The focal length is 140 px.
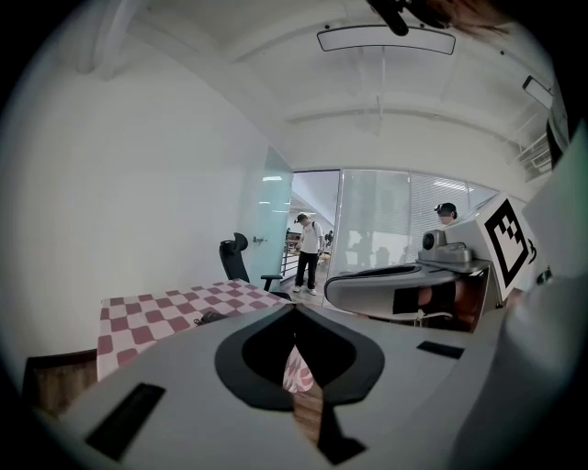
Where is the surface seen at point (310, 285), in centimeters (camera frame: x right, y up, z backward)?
(32.7, -102.7, -271.9)

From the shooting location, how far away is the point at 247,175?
5.259ft

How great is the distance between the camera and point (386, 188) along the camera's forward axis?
73.50 inches

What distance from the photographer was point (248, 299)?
0.671 meters

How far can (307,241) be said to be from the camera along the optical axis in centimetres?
274.5

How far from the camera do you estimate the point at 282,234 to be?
7.851ft

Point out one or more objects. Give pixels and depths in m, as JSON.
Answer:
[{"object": "phone", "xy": [209, 317], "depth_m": 0.385}]

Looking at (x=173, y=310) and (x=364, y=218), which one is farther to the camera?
(x=364, y=218)

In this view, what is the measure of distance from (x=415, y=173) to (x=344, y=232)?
1530mm

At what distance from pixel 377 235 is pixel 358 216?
1.344 ft

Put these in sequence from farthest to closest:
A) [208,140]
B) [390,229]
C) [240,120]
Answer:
[390,229], [240,120], [208,140]

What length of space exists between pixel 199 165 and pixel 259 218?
0.952 meters

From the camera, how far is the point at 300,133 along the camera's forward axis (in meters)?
2.303

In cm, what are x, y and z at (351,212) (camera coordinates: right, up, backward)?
(90.1, 36.4, -207.1)

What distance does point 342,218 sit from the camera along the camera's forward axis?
2.119m

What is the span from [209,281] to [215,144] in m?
1.416

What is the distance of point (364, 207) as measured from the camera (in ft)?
6.562

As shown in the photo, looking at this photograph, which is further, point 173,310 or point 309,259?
point 309,259
